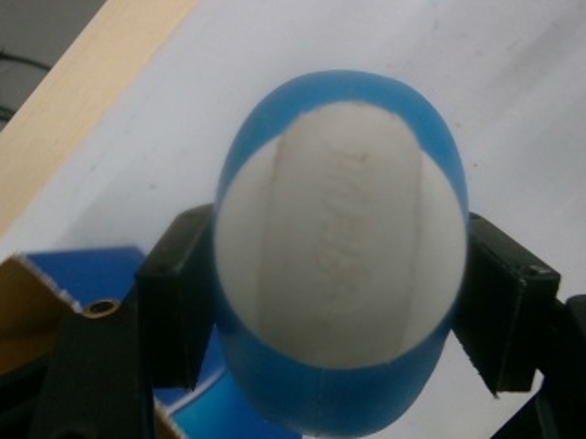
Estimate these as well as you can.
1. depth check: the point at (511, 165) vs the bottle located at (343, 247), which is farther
The point at (511, 165).
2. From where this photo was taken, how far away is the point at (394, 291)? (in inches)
~2.9 in.
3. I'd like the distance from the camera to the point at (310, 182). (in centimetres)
~6.9 cm.
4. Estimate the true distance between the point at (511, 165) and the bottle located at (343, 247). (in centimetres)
~36.6 cm.
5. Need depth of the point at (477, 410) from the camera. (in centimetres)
~38.0 cm.
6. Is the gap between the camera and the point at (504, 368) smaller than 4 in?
Yep.
